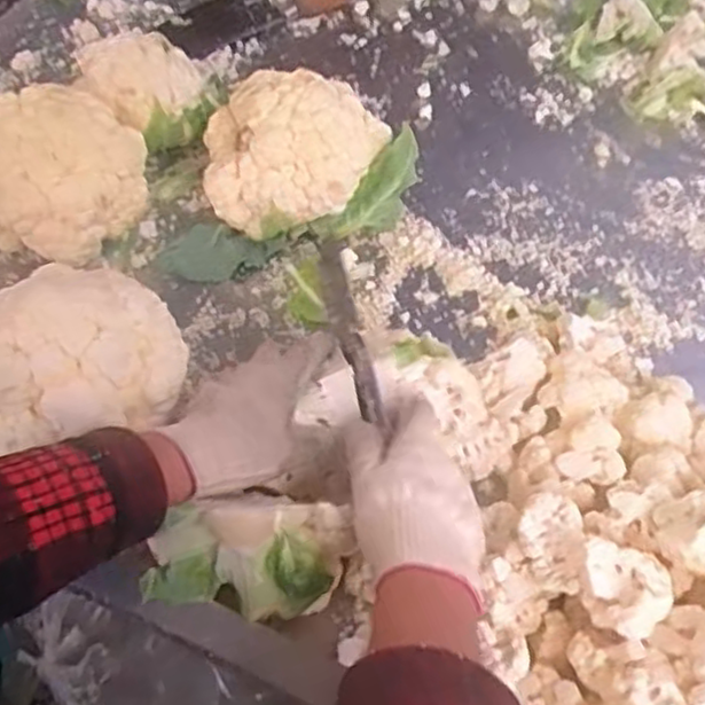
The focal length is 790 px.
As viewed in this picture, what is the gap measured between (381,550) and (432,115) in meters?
0.60

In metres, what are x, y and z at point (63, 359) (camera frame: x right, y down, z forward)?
(-0.206, 0.005, 0.553)

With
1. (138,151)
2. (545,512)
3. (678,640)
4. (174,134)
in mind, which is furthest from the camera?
(174,134)

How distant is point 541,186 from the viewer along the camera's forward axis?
0.90 meters

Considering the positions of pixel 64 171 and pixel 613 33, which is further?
pixel 613 33

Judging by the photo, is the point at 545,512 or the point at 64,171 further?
the point at 64,171

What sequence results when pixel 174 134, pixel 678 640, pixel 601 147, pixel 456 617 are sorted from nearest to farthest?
pixel 456 617 → pixel 678 640 → pixel 174 134 → pixel 601 147

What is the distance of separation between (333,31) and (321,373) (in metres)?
0.59

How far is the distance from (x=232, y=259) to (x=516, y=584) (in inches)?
16.01

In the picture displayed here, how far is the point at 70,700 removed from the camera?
63.9 cm

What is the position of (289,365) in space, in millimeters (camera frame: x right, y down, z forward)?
(-48, 10, 598)

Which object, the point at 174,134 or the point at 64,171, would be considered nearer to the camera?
the point at 64,171

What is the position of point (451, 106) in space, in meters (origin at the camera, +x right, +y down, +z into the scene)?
(0.117, -0.296, 0.963)

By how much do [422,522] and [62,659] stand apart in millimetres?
380

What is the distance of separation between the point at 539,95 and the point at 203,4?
444mm

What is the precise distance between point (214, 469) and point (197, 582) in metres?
0.08

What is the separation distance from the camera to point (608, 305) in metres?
0.79

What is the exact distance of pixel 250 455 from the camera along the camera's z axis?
21.62 inches

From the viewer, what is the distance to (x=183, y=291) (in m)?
0.77

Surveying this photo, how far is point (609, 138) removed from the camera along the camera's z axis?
0.96 metres

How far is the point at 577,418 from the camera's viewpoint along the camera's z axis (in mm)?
667

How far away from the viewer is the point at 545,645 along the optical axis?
0.58 meters

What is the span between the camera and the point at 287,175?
732 millimetres
